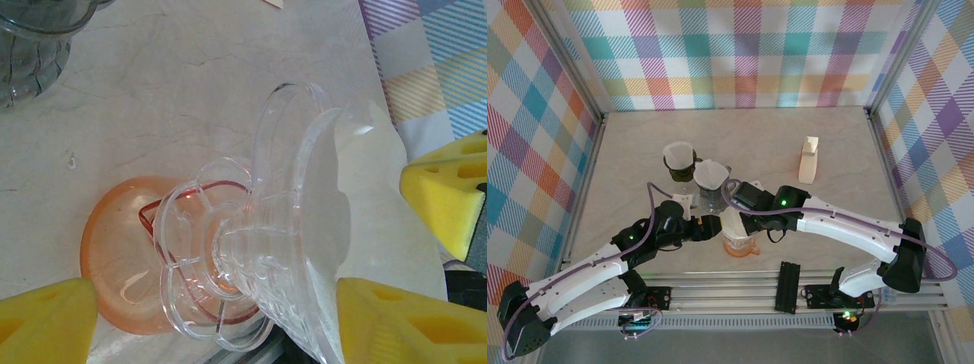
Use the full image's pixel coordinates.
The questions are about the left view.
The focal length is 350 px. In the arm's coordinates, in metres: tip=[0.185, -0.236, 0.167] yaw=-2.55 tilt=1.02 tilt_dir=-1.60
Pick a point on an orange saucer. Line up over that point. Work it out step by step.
Orange saucer: at (114, 253)
Going straight down, the gripper lands at: (30, 287)
Error right in the image ≈ 0.049 m
Error up in the image ≈ 0.020 m
Image right, in the arm's axes = (cos(yaw), sin(yaw)) = (cos(-2.55), sin(-2.55)) = (-0.830, -0.558)
Image up, in the arm's axes = (-sin(yaw), cos(yaw)) = (0.558, -0.830)
Move = error right × image right + error up × image up = 0.049 × (-0.830, -0.558) + 0.020 × (0.558, -0.830) = (-0.030, -0.044) m
New position = tip + move = (0.185, -0.236) + (-0.030, -0.044) = (0.155, -0.280) m
Distance to move = √((-0.030)² + (-0.044)²) = 0.053 m
Lined up already (within 0.02 m)? 0.053 ≥ 0.02, so no
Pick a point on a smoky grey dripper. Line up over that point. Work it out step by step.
Smoky grey dripper: at (12, 21)
Going straight down, the gripper lands at: (30, 287)
Error right in the image ≈ -0.050 m
Error up in the image ≈ 0.089 m
Image right, in the arm's axes = (cos(yaw), sin(yaw)) = (cos(-2.55), sin(-2.55)) = (-0.830, -0.558)
Image up, in the arm's axes = (-sin(yaw), cos(yaw)) = (0.558, -0.830)
Move = error right × image right + error up × image up = -0.050 × (-0.830, -0.558) + 0.089 × (0.558, -0.830) = (0.091, -0.046) m
New position = tip + move = (0.185, -0.236) + (0.091, -0.046) = (0.276, -0.282) m
Distance to move = √(0.091² + (-0.046)²) = 0.102 m
Lined up already (within 0.02 m)? 0.102 ≥ 0.02, so no
